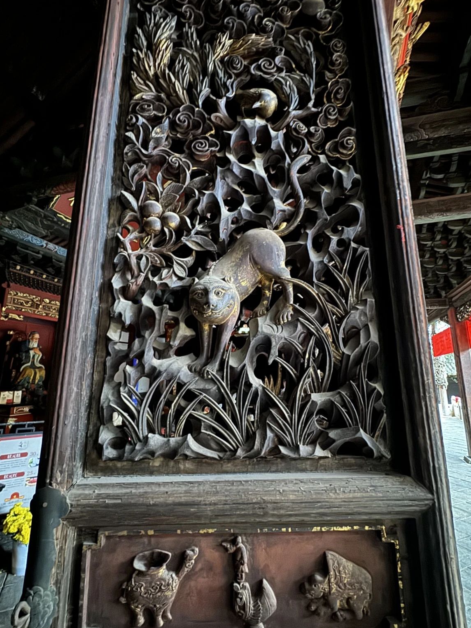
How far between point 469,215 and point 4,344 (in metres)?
6.07

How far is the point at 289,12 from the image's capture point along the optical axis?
1096 millimetres

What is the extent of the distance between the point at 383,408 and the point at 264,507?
355 mm

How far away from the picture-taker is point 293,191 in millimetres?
983

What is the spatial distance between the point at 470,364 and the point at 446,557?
705 centimetres

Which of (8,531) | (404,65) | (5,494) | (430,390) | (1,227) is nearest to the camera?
(430,390)

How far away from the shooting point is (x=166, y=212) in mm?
962

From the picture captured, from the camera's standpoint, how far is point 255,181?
1003 mm

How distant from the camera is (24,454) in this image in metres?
3.78

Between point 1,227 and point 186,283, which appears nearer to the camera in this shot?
point 186,283

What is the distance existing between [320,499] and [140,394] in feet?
1.49

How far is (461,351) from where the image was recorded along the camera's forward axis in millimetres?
6595

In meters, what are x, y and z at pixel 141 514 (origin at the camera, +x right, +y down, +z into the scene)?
(-0.19, 0.40, 0.72)

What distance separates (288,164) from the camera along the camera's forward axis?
1.00 meters

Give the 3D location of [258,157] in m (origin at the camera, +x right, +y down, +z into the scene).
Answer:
(0.07, -0.45, 1.02)

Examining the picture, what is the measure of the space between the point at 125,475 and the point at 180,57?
118 centimetres

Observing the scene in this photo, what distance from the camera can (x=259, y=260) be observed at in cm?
91

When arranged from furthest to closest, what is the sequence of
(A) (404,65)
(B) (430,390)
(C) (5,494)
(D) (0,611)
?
(C) (5,494), (D) (0,611), (A) (404,65), (B) (430,390)

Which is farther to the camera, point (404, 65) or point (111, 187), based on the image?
point (404, 65)

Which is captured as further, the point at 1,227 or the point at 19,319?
the point at 19,319

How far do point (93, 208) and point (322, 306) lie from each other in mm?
628

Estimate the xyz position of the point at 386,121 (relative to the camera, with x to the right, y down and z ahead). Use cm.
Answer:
(40, -51, 94)

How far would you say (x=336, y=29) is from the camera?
1.09 m
